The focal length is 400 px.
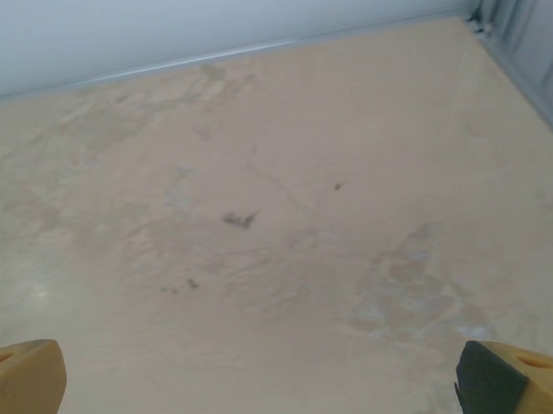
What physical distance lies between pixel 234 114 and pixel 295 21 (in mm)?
236

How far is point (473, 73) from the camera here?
468 millimetres

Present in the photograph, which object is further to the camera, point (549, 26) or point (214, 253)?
point (549, 26)

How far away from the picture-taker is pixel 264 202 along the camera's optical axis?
1.264ft

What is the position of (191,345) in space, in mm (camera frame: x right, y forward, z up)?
(-66, 307, -109)

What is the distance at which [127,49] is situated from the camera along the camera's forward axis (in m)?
0.591

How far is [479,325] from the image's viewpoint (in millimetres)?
296

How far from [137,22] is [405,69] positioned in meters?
0.378

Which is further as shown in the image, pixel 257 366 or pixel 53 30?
pixel 53 30

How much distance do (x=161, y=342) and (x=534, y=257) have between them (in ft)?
1.000

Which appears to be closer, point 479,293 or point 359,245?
point 479,293

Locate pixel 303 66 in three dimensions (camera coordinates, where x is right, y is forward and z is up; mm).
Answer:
(34, 511, 178)

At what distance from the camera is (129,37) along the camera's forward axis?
1.907ft

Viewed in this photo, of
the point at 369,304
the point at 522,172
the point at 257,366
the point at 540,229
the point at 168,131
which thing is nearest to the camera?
the point at 257,366

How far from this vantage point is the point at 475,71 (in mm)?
470

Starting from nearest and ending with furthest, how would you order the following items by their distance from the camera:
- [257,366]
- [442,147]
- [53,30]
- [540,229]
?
[257,366]
[540,229]
[442,147]
[53,30]

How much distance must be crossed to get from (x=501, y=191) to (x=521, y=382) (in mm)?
333

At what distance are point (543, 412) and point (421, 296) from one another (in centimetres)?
25.6

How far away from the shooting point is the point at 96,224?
390mm

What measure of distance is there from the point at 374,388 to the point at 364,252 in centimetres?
10.9

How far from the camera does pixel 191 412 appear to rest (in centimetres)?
27.7

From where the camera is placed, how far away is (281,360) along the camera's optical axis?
0.294 metres

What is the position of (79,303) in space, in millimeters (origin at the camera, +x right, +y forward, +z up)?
(-172, 338, -84)
